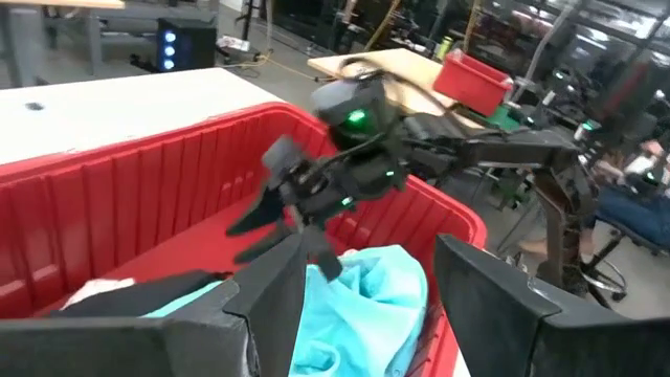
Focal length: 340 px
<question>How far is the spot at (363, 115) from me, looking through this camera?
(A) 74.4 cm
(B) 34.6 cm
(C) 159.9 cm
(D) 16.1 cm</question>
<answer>(B) 34.6 cm</answer>
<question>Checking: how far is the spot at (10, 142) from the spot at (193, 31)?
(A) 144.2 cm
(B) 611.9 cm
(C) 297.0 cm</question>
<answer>(C) 297.0 cm</answer>
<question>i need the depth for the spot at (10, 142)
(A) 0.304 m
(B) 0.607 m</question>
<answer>(B) 0.607 m</answer>
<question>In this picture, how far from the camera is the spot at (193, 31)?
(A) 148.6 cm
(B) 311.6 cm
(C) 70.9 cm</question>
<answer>(B) 311.6 cm</answer>
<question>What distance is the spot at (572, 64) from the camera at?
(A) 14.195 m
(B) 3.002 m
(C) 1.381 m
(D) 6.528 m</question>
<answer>(B) 3.002 m</answer>
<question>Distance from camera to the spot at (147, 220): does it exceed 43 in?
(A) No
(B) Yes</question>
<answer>(A) No</answer>
